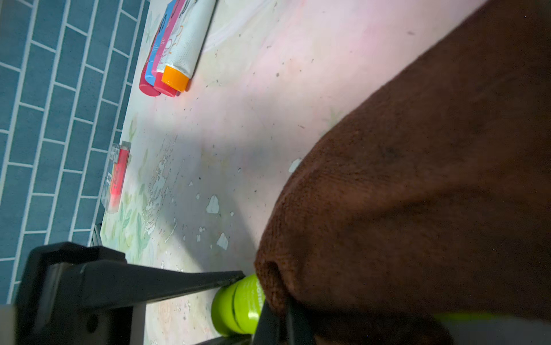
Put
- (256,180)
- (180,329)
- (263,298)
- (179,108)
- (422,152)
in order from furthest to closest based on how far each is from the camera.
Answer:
1. (179,108)
2. (180,329)
3. (256,180)
4. (263,298)
5. (422,152)

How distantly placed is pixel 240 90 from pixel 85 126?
585mm

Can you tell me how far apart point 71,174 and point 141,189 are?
1.244 ft

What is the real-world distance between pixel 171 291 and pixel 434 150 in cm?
13.7

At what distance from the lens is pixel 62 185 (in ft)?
1.68

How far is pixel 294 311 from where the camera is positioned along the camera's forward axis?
0.226 feet

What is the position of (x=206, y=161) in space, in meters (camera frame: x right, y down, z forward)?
(-0.071, -0.015, 0.196)

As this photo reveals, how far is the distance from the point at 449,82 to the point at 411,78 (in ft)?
0.04

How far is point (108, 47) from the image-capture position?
19.64 inches

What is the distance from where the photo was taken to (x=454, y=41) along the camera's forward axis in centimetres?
6.7

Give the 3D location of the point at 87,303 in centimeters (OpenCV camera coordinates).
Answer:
(-8.3, 5.2, 8.5)

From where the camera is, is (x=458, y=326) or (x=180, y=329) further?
(x=180, y=329)

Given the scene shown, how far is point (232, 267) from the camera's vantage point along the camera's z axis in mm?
152

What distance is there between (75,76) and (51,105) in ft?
0.28

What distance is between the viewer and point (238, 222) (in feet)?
0.50

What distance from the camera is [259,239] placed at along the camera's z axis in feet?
0.45

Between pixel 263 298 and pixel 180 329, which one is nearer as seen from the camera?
pixel 263 298

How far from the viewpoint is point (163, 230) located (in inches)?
9.70

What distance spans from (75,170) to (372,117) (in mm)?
729

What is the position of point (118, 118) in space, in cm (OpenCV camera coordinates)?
(-45.0, -15.5, 55.1)

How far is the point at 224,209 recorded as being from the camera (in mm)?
166

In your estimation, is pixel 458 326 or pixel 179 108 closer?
pixel 458 326

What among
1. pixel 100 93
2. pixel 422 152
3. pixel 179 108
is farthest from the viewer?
pixel 100 93
